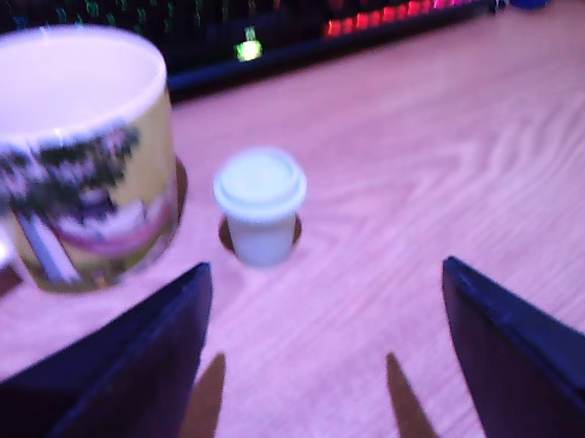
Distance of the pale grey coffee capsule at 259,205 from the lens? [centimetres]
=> Somewhere near 20.4 centimetres.
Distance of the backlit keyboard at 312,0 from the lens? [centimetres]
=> Somewhere near 36.9 centimetres.
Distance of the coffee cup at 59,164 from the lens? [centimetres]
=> Somewhere near 17.4 centimetres.
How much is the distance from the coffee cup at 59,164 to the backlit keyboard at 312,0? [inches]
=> That's roughly 9.4 inches.
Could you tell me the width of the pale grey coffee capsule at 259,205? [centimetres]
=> Close to 3.5 centimetres.
